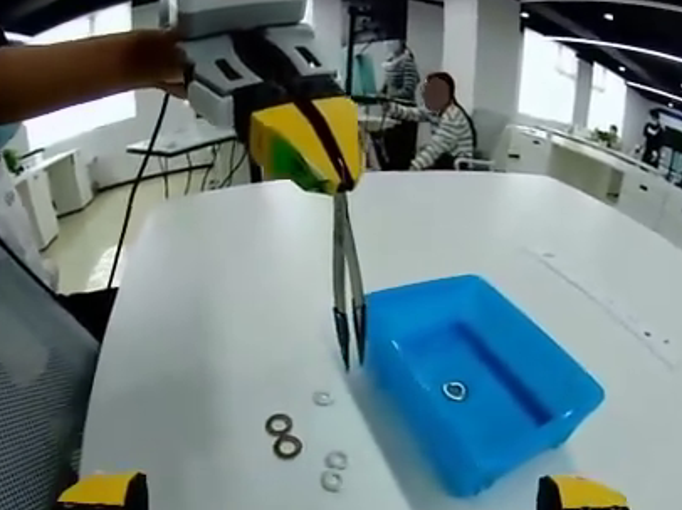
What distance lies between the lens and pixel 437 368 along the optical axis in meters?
0.27

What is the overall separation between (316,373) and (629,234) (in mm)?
810

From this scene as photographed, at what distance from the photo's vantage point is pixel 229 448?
0.667ft

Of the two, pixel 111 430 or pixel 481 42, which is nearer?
pixel 111 430

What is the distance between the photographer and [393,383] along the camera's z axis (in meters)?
0.24

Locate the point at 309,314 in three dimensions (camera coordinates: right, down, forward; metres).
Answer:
(-0.031, 0.058, 0.343)

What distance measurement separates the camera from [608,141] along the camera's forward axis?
4.18 metres

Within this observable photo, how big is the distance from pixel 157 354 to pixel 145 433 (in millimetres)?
90

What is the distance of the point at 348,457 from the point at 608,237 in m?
0.71

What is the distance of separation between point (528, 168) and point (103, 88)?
344.7cm

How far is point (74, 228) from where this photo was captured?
275.0 cm

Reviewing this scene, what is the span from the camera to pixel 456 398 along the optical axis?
0.24 metres

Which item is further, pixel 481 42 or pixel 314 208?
pixel 481 42

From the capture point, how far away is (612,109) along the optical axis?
14.095ft

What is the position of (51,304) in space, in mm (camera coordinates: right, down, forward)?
(-279, 32, 256)

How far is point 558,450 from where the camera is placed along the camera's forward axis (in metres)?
0.19

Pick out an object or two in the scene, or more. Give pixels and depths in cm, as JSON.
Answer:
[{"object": "lone washer", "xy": [454, 390], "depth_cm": 25.0}]
